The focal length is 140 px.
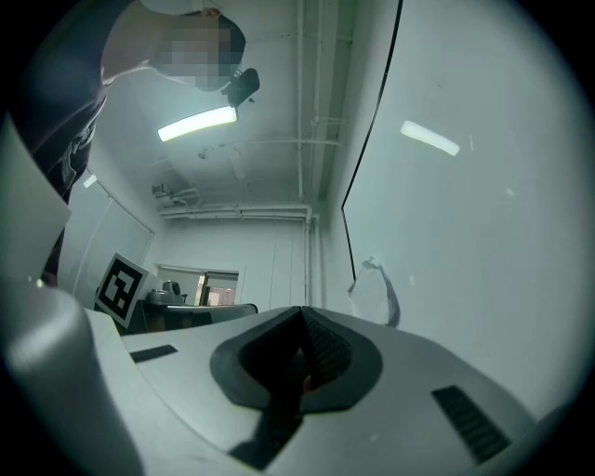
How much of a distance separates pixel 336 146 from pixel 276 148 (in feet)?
3.285

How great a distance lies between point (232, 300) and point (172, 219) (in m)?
2.653

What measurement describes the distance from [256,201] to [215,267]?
5.156 ft

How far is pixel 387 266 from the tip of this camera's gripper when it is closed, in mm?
360

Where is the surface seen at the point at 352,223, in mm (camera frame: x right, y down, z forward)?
(240, -60, 625)

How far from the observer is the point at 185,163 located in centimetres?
221.1

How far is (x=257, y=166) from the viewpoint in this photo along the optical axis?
97.65 inches

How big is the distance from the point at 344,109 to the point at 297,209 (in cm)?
173.8

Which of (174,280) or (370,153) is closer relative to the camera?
(370,153)

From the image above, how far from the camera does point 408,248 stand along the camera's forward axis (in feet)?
0.916

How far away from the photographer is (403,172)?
28.0cm

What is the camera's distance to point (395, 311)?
0.993ft

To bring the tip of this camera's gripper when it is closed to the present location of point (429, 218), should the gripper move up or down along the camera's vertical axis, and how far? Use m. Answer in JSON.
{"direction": "up", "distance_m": 0.089}

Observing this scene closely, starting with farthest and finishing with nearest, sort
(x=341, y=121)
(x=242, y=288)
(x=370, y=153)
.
(x=242, y=288), (x=341, y=121), (x=370, y=153)

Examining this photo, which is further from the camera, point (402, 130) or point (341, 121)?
point (341, 121)

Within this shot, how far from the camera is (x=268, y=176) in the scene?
2.661 m

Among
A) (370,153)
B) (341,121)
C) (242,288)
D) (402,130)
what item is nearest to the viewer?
(402,130)

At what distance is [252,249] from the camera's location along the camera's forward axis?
246.0 centimetres

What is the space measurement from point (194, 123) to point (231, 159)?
1072 mm

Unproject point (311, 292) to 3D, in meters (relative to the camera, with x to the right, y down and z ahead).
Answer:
(0.172, 0.854, 2.070)

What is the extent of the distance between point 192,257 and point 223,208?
1183mm

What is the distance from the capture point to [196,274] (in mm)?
2367

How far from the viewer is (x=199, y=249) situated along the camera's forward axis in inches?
97.60

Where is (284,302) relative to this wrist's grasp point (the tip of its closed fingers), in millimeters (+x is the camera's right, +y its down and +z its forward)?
(-248, 958, 1928)

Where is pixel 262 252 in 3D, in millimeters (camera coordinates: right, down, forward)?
(-672, 279, 2434)

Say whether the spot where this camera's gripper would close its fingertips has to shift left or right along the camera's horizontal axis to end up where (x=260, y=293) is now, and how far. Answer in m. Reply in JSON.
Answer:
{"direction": "left", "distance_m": 0.626}

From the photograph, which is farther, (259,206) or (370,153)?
(259,206)
